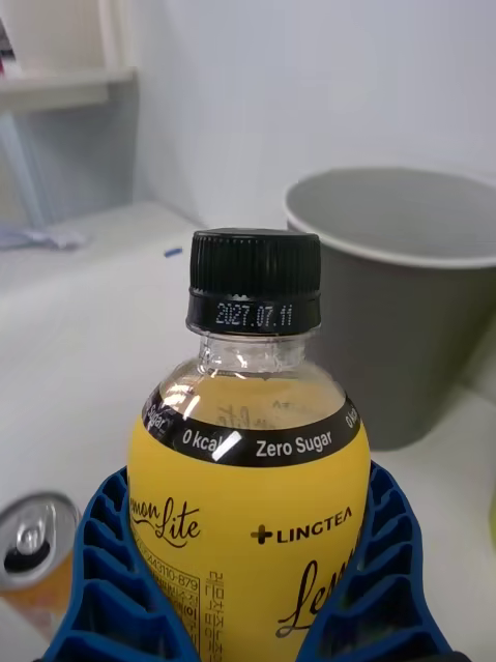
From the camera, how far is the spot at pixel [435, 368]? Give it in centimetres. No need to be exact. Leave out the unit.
33
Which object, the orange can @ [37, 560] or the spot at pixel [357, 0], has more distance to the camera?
spot at pixel [357, 0]
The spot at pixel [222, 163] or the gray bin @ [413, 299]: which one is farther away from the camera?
spot at pixel [222, 163]
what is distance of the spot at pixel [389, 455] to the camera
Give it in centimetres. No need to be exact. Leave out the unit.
42
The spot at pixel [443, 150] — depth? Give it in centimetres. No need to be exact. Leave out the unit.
39
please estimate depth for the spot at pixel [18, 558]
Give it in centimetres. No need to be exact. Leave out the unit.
32
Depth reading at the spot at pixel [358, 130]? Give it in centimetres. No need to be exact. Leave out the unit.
45
